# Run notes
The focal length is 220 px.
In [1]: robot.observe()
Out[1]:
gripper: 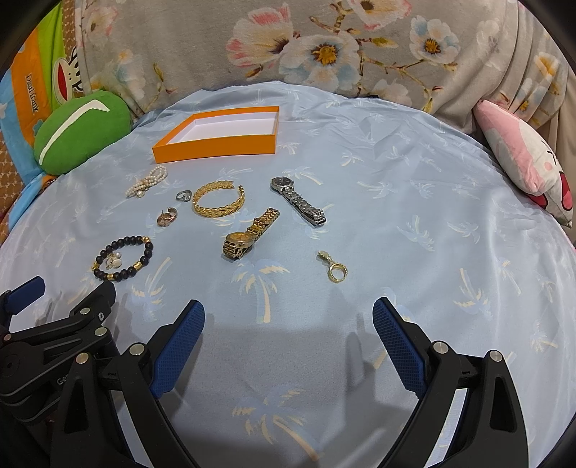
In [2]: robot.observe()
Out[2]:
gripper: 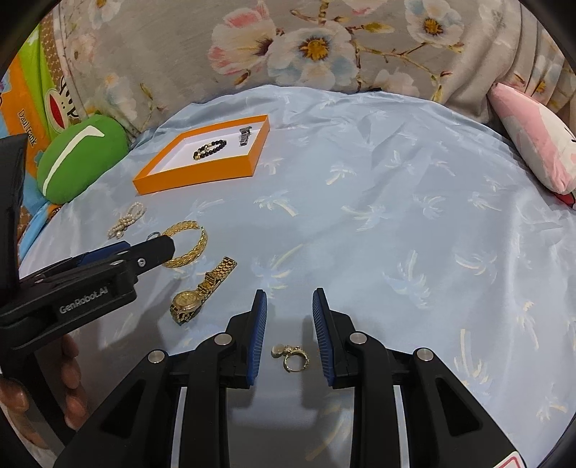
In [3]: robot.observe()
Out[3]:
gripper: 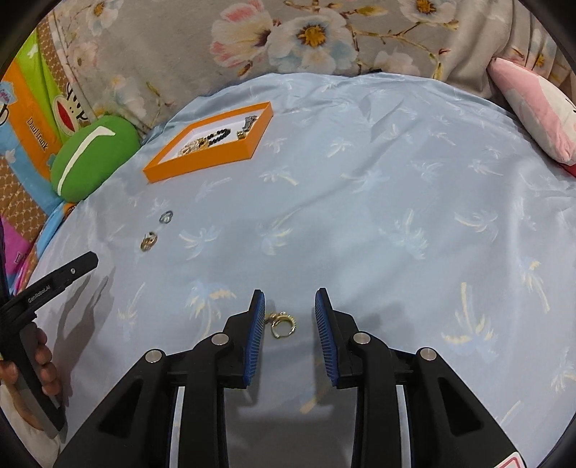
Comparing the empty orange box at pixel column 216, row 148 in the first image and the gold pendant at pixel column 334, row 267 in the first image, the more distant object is the empty orange box.
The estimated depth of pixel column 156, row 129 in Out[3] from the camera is 0.57 metres.
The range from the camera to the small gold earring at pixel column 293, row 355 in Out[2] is 0.13 metres.
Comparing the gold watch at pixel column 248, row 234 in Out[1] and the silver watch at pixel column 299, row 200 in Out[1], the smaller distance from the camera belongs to the gold watch.
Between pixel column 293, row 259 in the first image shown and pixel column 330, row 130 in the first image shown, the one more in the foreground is pixel column 293, row 259 in the first image shown.
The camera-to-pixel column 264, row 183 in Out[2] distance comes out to 0.27 metres.
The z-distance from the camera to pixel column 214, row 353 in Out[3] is 0.07 metres.
